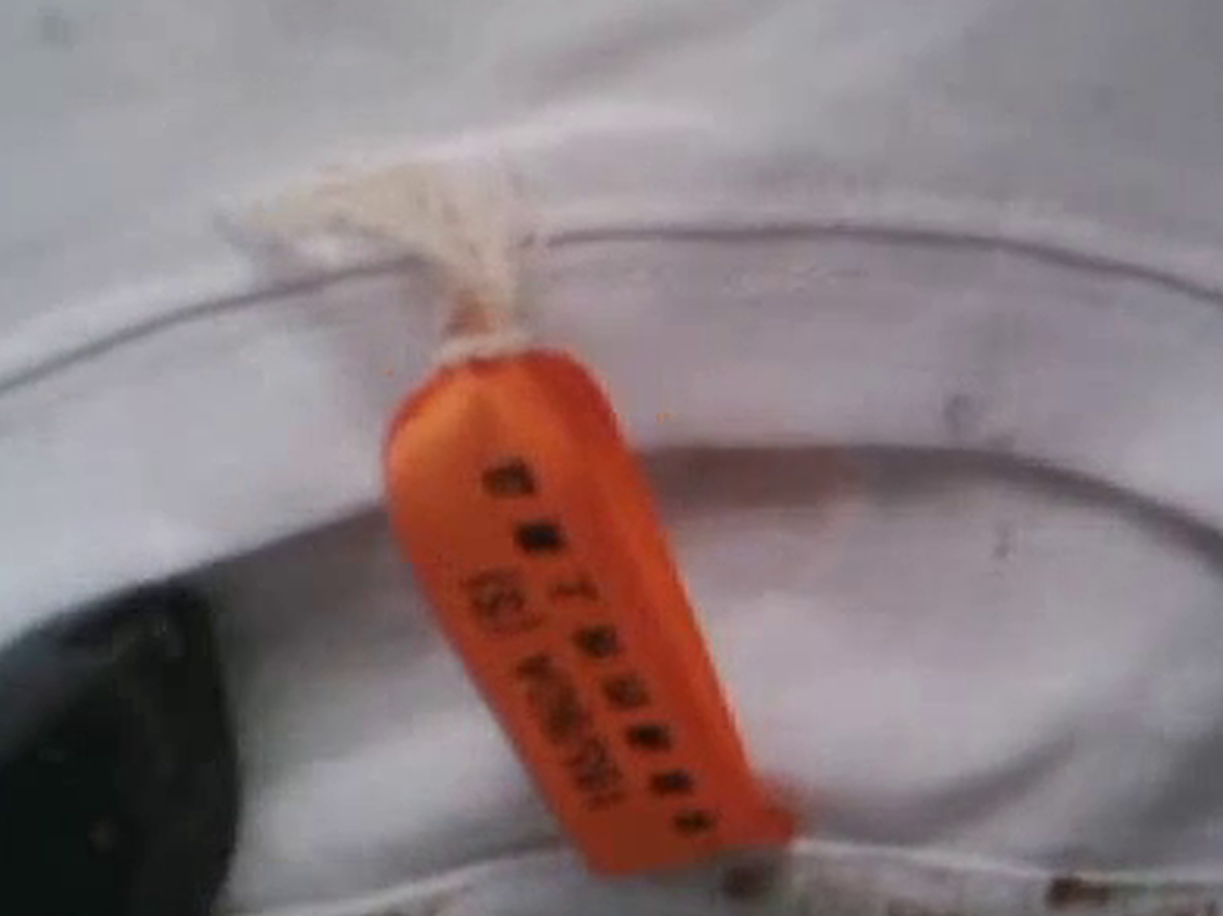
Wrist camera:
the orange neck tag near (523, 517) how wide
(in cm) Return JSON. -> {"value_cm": 1.5}
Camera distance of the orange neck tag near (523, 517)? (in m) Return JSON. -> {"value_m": 0.098}
